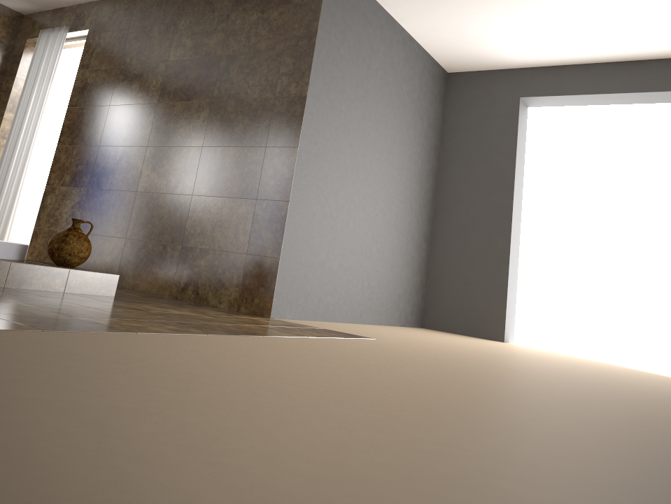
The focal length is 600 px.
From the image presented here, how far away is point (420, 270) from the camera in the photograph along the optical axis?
569 centimetres

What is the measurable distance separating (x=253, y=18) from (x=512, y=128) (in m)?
2.68

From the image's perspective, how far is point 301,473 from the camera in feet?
2.76

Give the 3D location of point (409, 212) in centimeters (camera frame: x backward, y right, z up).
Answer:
(-540, 66, 35)

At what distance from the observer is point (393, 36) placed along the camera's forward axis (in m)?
4.88

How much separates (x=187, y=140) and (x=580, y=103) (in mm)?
3585

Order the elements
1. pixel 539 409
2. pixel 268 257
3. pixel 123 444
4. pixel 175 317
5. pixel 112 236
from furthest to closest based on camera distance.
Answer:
pixel 112 236 > pixel 268 257 > pixel 175 317 > pixel 539 409 > pixel 123 444

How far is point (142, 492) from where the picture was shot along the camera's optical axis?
0.69 m

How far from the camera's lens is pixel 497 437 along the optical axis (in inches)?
50.4

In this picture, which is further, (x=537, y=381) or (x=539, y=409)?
(x=537, y=381)

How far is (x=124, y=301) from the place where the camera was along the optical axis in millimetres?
3339

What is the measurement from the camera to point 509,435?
1319 millimetres

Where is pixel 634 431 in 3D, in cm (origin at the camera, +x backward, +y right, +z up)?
(-163, 74, -43)

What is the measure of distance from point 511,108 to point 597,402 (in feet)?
13.0

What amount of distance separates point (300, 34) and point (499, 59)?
229 cm

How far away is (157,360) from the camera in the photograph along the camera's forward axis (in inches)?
61.1

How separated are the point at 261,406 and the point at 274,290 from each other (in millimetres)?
2635

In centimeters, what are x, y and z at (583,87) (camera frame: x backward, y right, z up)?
(-526, 223, 145)

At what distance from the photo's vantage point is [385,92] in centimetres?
483

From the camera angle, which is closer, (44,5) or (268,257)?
(268,257)

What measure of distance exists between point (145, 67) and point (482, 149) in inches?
124

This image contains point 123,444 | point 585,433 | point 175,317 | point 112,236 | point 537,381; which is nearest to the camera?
point 123,444

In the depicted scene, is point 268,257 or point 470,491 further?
point 268,257
